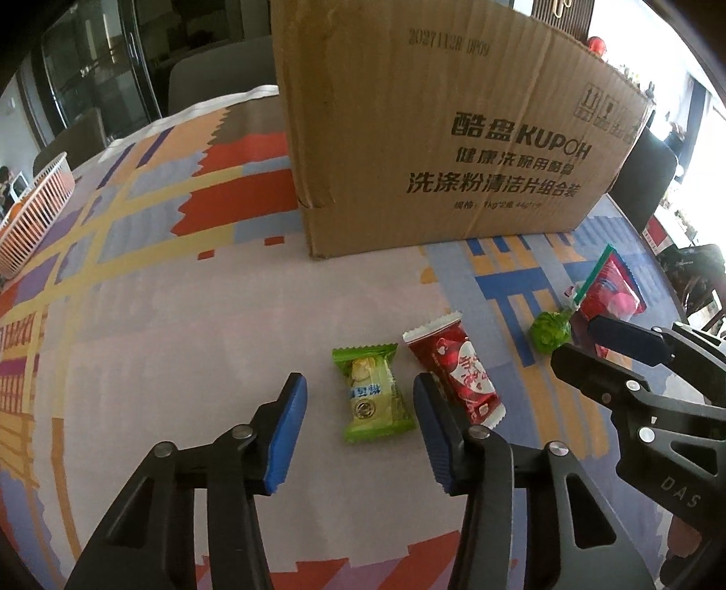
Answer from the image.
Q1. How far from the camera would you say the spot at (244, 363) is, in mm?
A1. The depth is 135 millimetres.

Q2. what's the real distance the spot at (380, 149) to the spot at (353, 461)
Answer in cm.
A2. Best guess: 13.7 centimetres.

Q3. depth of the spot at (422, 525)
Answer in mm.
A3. That's 98 millimetres.

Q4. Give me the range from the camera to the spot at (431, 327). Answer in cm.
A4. 13.2 centimetres, roughly.

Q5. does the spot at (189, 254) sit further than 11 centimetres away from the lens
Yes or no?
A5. Yes.

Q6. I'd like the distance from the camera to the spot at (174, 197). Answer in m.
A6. About 0.207 metres from the camera.

